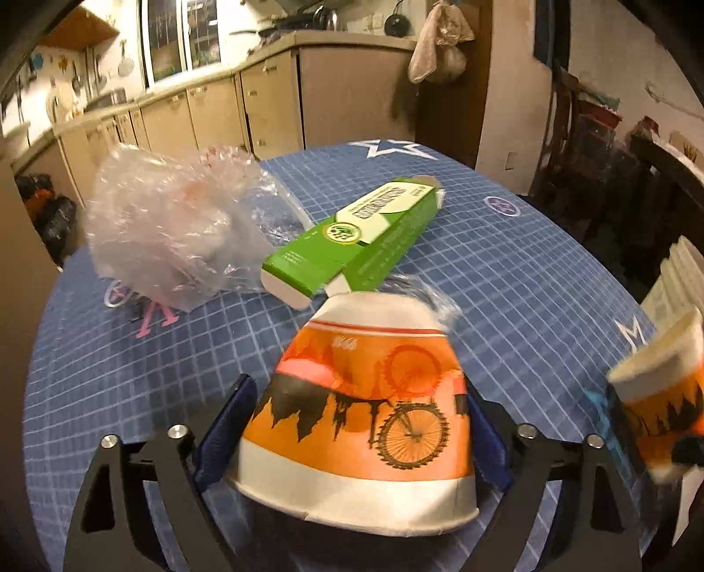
> Give the depth of the spot at x=226, y=287 relative to the camera. I need it in mm. Tell me briefly.
Measured from the camera, the spot at x=226, y=287 is 162mm away.
> What's the z-distance of the spot at x=517, y=439 from the camera (mm)? Answer in a sentence.
The spot at x=517, y=439 has a depth from the camera of 65mm.
> Which is further into the scene, the spot at x=205, y=93 or the spot at x=500, y=215? Answer in a sentence.
When the spot at x=205, y=93 and the spot at x=500, y=215 are compared by camera distance, the farther is the spot at x=205, y=93.
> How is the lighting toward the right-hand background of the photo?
Dim and shadowy
> Tell me whether the green carton located at x=352, y=238 is closer to the camera than the spot at x=211, y=116.
Yes.
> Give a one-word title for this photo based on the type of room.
Kitchen
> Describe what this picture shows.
A gripper holds an orange and white paper cup with a bicycle design over a table with a blue checked cloth, where a green box and a clear plastic bag lie, with kitchen cabinets behind.
